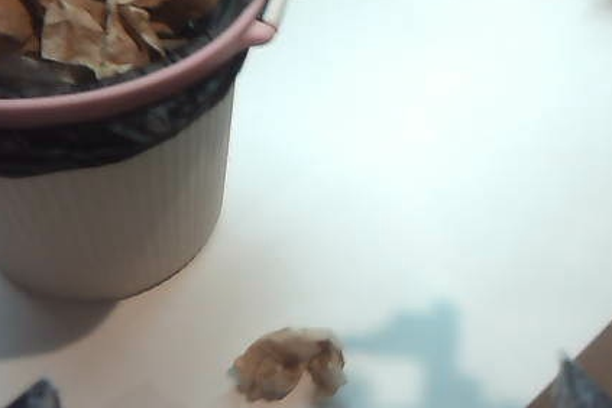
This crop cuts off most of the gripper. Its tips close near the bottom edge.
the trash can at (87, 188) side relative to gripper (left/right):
left
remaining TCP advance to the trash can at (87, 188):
9.6in
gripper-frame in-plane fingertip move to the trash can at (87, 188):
left 6.0in / down 5.1in
